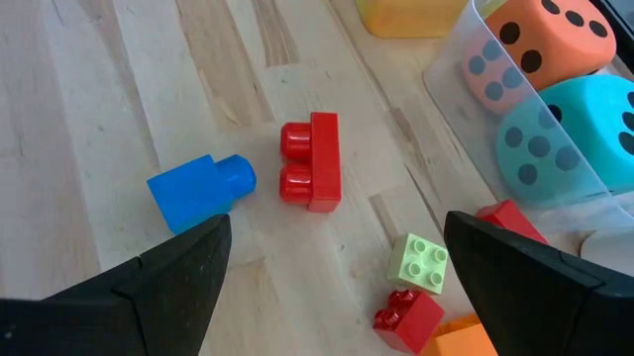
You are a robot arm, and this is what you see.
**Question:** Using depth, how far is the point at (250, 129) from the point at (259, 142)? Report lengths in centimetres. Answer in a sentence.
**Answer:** The point at (250, 129) and the point at (259, 142) sit about 1.3 cm from each other.

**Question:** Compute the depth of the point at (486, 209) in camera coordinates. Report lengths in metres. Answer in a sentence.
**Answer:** From the lens, the point at (486, 209) is about 0.250 m away.

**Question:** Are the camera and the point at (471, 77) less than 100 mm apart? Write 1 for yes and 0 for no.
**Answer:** 0

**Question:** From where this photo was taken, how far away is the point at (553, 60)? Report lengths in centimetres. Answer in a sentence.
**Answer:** The distance from the camera to the point at (553, 60) is 23.5 cm.

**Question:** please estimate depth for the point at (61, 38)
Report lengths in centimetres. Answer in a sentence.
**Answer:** The point at (61, 38) appears at a camera distance of 22.9 cm.

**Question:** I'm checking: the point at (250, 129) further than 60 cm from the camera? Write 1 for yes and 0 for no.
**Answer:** 0

